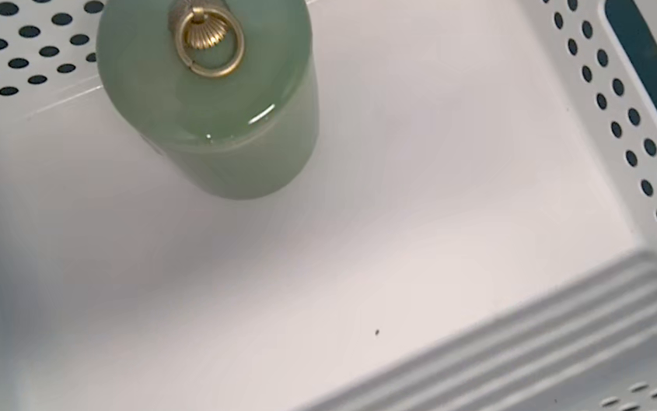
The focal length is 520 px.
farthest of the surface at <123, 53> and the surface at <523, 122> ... The surface at <523, 122>
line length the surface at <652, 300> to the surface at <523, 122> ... 4.0 inches
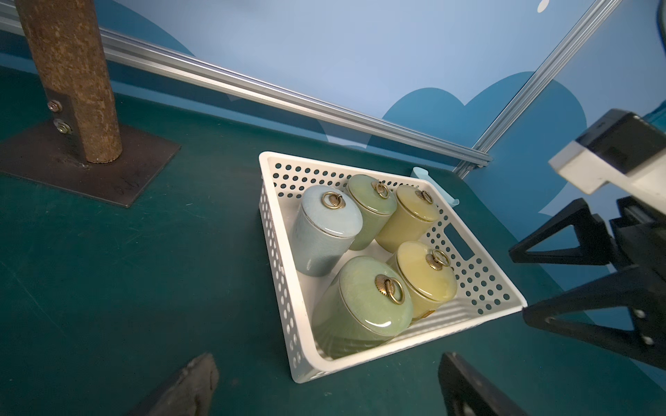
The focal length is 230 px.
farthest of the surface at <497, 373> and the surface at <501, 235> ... The surface at <501, 235>
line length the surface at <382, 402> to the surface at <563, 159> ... 10.2 inches
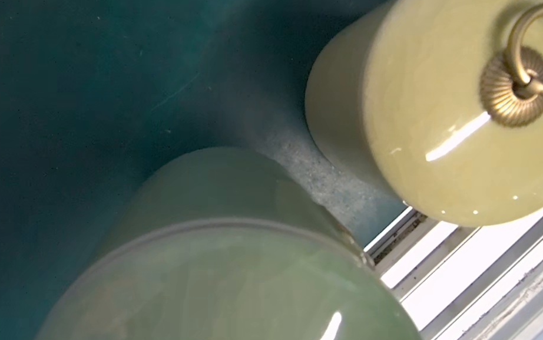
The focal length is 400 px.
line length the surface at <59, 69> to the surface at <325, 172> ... 5.7 inches
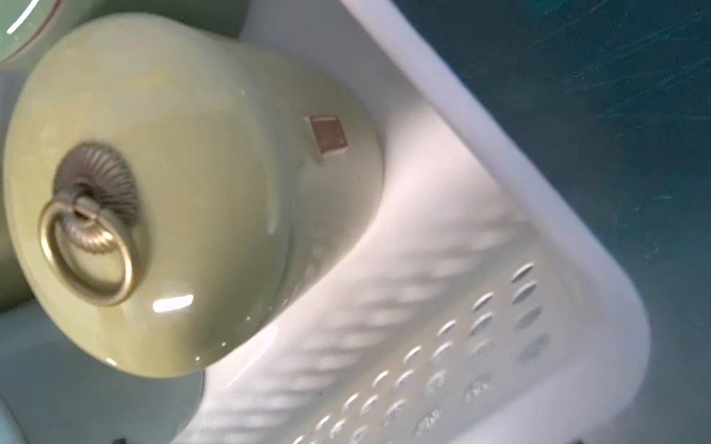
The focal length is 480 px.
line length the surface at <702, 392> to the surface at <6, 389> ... 8.6 inches
